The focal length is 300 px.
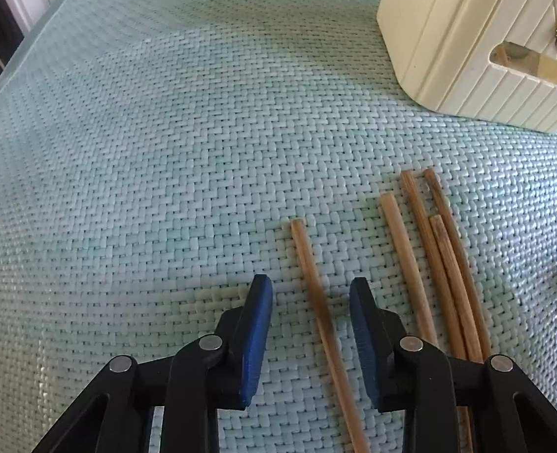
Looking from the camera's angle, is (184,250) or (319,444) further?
(184,250)

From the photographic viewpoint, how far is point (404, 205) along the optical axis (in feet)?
0.462

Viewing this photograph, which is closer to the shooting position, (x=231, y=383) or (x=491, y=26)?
(x=231, y=383)

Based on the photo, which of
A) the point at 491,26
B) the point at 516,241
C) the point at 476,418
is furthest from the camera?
the point at 516,241

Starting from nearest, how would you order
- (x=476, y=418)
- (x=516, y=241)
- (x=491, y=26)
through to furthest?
(x=476, y=418), (x=491, y=26), (x=516, y=241)

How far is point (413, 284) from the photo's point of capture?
0.406 ft

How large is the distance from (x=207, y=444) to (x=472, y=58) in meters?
0.184

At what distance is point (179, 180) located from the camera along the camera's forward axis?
0.147 m

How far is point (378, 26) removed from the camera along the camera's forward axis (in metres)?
0.195

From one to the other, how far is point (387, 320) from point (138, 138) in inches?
6.13

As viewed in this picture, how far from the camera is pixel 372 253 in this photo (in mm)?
132

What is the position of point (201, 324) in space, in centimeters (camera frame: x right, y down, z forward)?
(-3.3, 4.2, 12.3)

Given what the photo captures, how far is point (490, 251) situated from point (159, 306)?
0.162m

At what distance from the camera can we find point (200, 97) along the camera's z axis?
0.548 feet

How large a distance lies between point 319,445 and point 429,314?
74 mm

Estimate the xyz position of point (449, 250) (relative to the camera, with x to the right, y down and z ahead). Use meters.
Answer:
(0.079, 0.012, 0.125)

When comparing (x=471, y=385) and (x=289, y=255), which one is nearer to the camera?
(x=471, y=385)

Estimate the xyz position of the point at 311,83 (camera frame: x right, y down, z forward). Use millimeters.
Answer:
(19, -87, 170)

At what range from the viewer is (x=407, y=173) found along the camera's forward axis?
0.463 feet

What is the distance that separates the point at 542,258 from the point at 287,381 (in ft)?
0.515

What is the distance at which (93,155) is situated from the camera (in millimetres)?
154

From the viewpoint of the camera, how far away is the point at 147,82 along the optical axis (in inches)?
6.85
